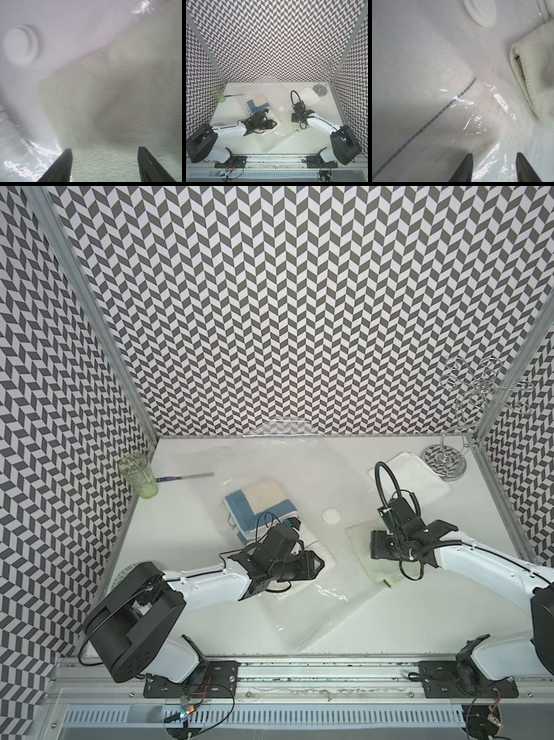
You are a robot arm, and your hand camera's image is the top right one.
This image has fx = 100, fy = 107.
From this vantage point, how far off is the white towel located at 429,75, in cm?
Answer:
8.6 cm
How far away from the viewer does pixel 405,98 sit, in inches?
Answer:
3.3 in
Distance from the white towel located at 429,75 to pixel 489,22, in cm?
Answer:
11.6 cm
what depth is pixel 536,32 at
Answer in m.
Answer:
0.157 m
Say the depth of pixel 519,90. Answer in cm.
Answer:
16.7 cm
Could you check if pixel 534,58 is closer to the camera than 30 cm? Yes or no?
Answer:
yes
